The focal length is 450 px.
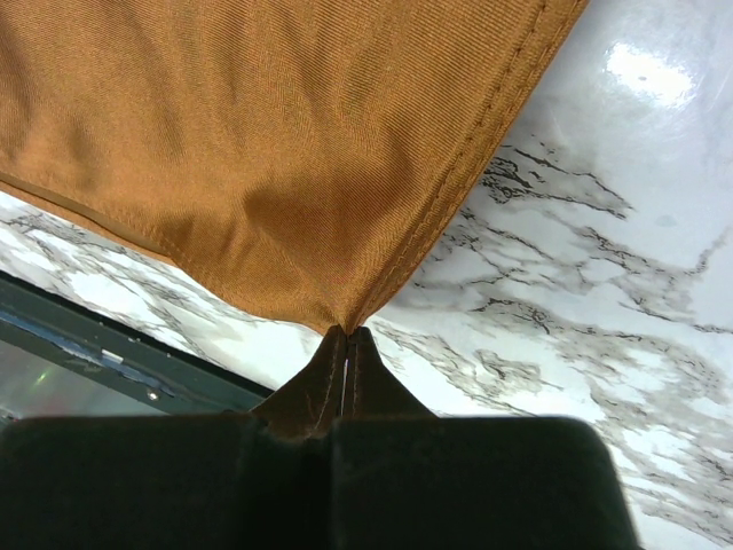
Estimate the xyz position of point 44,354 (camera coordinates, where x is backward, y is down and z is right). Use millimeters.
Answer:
(-367, 64, -269)

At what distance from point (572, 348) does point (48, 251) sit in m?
0.247

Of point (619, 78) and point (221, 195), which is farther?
point (221, 195)

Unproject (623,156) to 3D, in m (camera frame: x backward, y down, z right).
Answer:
(-0.099, -0.027, 0.056)

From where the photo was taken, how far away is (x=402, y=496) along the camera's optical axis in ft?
0.099

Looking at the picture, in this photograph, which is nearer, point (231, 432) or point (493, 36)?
point (231, 432)

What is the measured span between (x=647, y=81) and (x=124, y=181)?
0.521 ft

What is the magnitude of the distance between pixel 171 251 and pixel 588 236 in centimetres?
14.7

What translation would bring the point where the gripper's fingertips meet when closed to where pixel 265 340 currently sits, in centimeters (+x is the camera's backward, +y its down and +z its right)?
(-7.6, 1.2, -4.6)

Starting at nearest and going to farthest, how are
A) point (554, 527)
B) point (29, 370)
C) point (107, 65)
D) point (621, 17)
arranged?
1. point (554, 527)
2. point (621, 17)
3. point (107, 65)
4. point (29, 370)

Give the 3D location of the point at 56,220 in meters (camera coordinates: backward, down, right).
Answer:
(-0.200, -0.026, -0.141)

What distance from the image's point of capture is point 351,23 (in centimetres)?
9.3

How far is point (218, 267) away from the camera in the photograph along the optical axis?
0.174 m

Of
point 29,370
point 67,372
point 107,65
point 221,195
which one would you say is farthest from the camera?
point 29,370

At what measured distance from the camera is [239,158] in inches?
5.19

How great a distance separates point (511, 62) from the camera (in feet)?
0.290

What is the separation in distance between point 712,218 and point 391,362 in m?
0.131

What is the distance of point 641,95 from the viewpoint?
0.088m

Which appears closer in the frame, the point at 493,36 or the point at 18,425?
the point at 18,425

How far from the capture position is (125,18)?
112mm

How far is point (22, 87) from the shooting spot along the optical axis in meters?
0.141

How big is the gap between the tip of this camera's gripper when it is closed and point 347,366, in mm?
41

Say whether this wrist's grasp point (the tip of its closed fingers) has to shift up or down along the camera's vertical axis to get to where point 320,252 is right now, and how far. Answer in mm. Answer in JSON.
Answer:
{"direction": "up", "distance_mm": 28}

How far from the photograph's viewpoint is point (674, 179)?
9.9 centimetres

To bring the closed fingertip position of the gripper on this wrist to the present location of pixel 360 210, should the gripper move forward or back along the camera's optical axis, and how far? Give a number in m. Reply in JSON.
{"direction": "back", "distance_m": 0.021}

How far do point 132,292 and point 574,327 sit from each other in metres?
0.208

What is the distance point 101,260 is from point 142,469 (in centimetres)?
21.7
